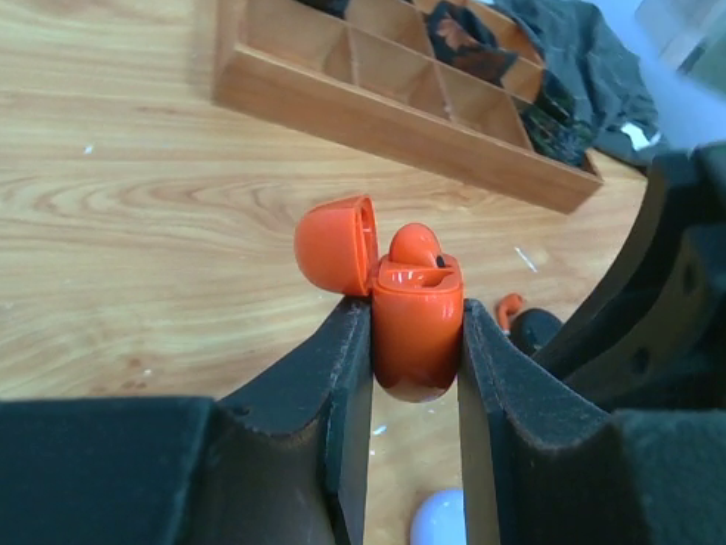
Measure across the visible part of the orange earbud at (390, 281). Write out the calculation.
Real size ≈ 4.6 cm
Edge pixels: (335, 202), (455, 376)
Size in the image = √((455 − 335)² + (376 − 202)²) = 211 px
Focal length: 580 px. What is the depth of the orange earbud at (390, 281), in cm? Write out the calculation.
Distance from the camera = focal length × real size ÷ size in the image = 580 × 4.6 ÷ 211 = 12.6 cm
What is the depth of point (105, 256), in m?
0.28
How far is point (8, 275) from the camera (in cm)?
25.1
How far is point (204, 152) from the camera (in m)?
0.36
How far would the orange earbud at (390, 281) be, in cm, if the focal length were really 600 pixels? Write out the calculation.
Distance from the camera = focal length × real size ÷ size in the image = 600 × 4.6 ÷ 211 = 13.1 cm
